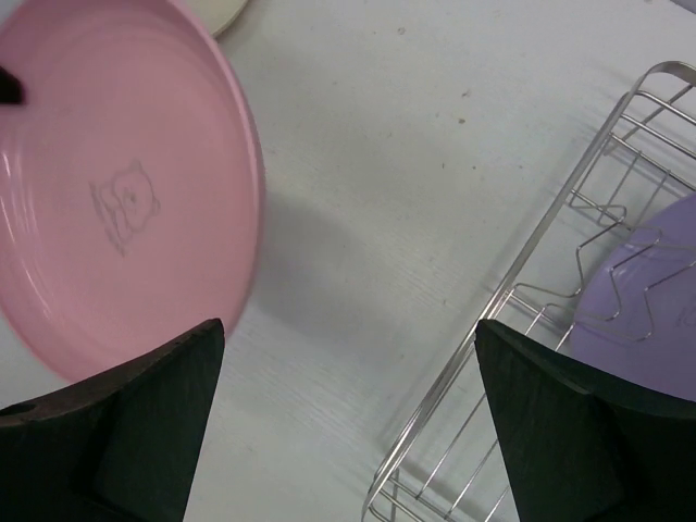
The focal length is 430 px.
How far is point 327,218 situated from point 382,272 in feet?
0.24

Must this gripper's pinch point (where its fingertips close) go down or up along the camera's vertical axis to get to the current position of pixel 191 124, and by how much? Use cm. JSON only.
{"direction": "up", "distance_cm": 8.8}

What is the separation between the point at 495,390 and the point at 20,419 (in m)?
0.12

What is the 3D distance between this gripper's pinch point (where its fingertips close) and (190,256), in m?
0.10

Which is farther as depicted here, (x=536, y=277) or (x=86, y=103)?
(x=536, y=277)

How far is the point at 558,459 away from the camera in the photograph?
0.298 feet

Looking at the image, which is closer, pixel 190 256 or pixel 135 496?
pixel 135 496

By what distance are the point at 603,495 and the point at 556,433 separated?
0.69 inches

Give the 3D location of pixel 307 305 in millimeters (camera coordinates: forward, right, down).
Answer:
(402, -43, 38)

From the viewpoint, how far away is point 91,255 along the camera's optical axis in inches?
9.00

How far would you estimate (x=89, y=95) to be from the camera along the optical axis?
0.719 ft

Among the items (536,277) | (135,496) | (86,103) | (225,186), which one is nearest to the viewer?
(135,496)

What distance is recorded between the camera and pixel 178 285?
0.685 feet

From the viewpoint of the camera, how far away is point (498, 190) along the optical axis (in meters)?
0.40

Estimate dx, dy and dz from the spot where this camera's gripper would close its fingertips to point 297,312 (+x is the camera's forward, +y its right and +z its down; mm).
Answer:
(253, -50, 22)

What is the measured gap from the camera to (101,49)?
0.688 ft

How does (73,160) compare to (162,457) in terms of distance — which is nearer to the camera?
(162,457)

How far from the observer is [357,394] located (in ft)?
1.29

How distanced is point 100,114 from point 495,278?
329 millimetres

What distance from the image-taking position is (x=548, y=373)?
9.4cm

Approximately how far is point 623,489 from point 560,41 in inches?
17.63

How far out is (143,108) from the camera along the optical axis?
20.8 centimetres

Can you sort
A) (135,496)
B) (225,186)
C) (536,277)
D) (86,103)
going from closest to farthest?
(135,496)
(225,186)
(86,103)
(536,277)

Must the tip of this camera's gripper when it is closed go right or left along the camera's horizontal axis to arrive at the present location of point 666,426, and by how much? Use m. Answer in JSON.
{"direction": "right", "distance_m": 0.046}

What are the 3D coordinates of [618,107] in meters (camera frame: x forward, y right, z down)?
(0.338, 0.212, -0.125)

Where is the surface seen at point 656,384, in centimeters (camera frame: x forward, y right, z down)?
(28.9, 20.7, 8.2)

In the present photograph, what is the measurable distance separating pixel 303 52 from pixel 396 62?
9.1 centimetres
